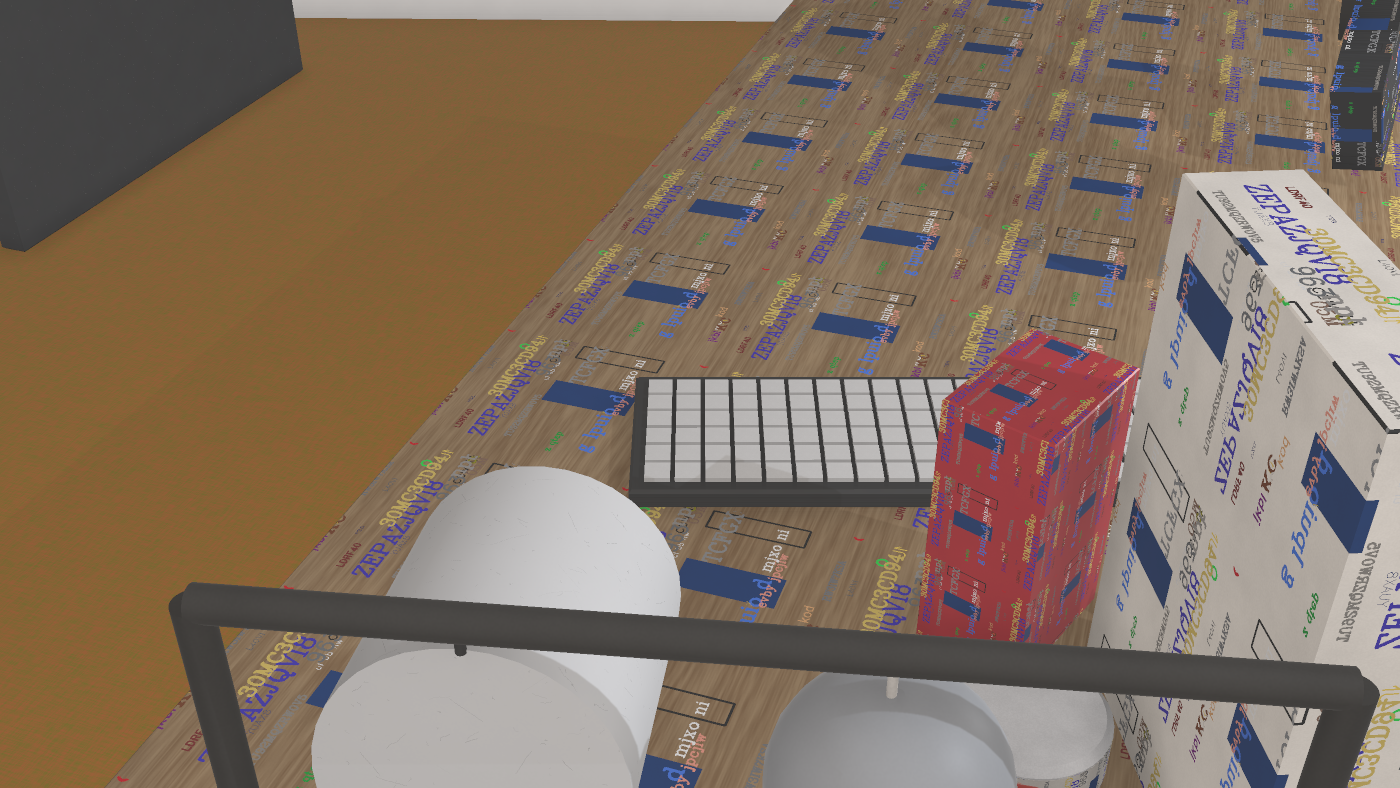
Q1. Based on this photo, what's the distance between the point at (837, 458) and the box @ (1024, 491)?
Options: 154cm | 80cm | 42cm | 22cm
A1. 22cm

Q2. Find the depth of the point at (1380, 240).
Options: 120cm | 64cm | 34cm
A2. 120cm

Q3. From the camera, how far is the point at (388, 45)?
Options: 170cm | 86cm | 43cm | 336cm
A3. 336cm

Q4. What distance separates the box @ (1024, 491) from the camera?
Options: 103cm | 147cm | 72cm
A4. 72cm

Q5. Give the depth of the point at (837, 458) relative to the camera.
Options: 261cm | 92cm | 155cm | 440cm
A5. 92cm

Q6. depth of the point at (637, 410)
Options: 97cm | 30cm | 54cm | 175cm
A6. 97cm

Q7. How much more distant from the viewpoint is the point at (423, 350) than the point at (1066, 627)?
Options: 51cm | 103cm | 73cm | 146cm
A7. 146cm

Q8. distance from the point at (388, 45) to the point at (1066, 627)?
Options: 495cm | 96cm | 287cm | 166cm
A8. 287cm

